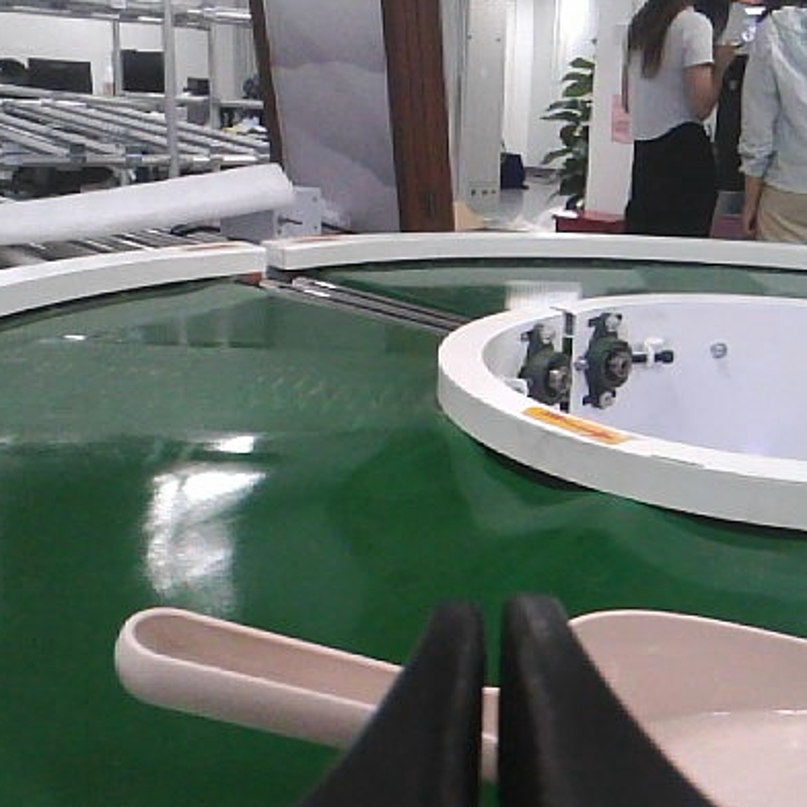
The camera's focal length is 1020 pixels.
> Is the dustpan at (766, 746) to your left, gripper-wise?
Options: No | Yes
No
> How much approach distance remains between the fingertips and the dustpan at (766, 746)?
Options: 434 mm | 227 mm
227 mm
> wrist view, fingers at the dustpan at (766, 746), up or down?
Options: down | up
down
